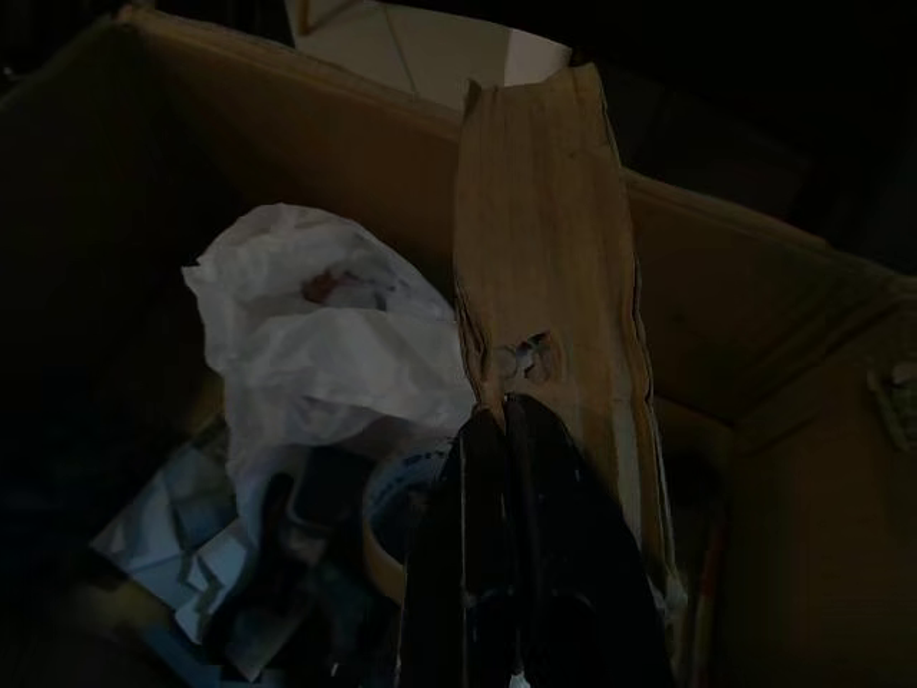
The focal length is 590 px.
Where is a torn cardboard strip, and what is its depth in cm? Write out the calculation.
Pixel: (546, 264)
Edges: (464, 360), (643, 335)
Apparent size = sqrt((643 - 464)**2 + (360 - 335)**2) = 181 px
Actual size ~ 3.6 cm
Depth = focal length * actual size / apparent size = 590 * 3.6 / 181 = 11.7 cm
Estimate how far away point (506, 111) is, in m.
0.14
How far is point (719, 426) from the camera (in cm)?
37.4
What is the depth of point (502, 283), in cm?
12.5
